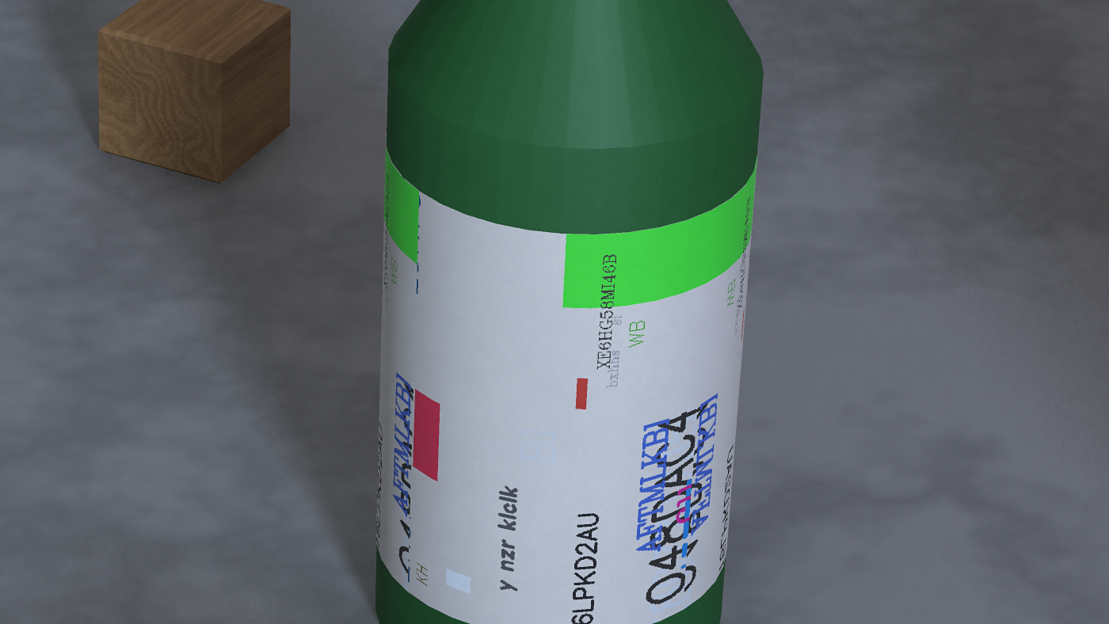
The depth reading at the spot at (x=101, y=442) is 0.779 m.
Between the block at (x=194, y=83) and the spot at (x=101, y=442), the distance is 0.115 m.
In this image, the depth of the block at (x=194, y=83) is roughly 0.864 m.
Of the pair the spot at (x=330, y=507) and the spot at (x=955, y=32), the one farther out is the spot at (x=955, y=32).
